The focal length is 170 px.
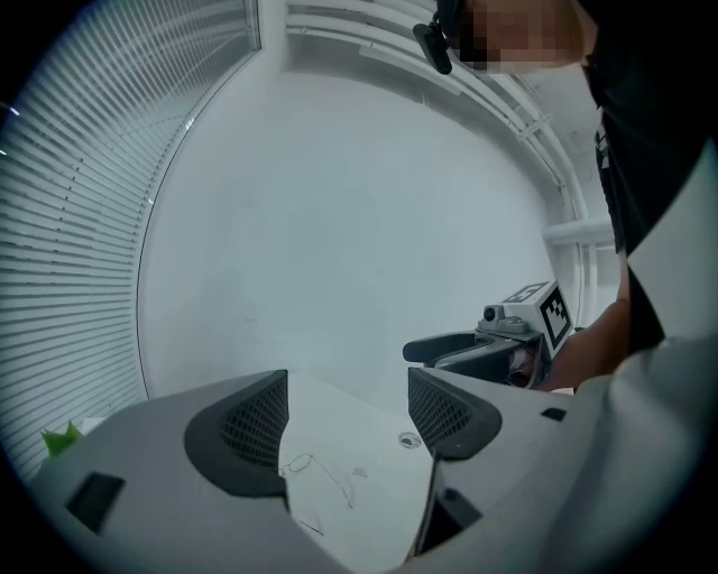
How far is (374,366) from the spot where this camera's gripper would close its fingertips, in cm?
75.3

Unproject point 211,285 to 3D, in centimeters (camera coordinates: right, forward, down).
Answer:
(-65.7, 62.0, -0.5)

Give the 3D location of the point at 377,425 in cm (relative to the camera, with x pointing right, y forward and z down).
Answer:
(5.8, 41.8, 41.5)

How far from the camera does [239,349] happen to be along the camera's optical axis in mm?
650

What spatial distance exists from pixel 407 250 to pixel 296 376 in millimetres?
780

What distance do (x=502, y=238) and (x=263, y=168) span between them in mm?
1555

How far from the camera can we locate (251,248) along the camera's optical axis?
0.658 meters

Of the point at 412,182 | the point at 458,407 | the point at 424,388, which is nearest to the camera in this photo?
the point at 458,407

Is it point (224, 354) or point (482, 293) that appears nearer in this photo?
point (224, 354)

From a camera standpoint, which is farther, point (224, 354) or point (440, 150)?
point (440, 150)

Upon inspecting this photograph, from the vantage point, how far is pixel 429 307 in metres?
0.843

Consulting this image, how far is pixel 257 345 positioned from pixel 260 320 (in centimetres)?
12.1

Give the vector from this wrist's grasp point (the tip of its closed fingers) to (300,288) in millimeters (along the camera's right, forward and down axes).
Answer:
(-258, 599, -44)

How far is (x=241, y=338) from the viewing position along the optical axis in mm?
653

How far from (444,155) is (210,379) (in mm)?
1879

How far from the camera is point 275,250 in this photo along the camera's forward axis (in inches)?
26.85

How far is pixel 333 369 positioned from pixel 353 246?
1.905 feet

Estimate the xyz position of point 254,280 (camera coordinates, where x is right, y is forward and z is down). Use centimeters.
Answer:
(-44.9, 66.5, -2.5)

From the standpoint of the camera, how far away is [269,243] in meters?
0.675

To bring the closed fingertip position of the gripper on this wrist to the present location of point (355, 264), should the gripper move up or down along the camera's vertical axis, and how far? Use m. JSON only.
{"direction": "up", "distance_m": 0.156}

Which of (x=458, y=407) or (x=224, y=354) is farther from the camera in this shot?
(x=224, y=354)

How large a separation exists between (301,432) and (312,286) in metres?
0.536

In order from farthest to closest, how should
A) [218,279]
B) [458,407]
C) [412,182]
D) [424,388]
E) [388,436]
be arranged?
[412,182] > [218,279] > [388,436] > [424,388] > [458,407]

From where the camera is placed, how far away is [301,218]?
2.307 feet

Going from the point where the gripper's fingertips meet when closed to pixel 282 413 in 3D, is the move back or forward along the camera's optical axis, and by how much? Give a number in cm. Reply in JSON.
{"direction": "back", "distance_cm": 3.7}

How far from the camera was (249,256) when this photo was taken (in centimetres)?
65.7

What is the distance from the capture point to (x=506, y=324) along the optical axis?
155mm
